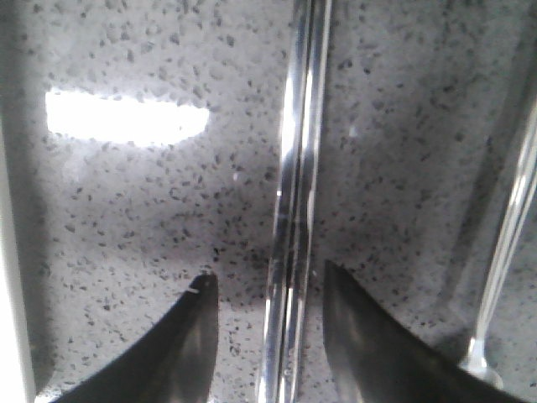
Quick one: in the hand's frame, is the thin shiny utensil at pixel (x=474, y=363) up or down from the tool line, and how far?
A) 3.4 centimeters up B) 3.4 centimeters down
B)
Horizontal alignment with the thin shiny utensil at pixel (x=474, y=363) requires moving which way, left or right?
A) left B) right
B)
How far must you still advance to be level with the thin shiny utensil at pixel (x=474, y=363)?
1.6 centimeters
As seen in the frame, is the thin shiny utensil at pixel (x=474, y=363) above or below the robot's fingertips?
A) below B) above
A)
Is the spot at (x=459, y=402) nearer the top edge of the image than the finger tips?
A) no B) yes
A)
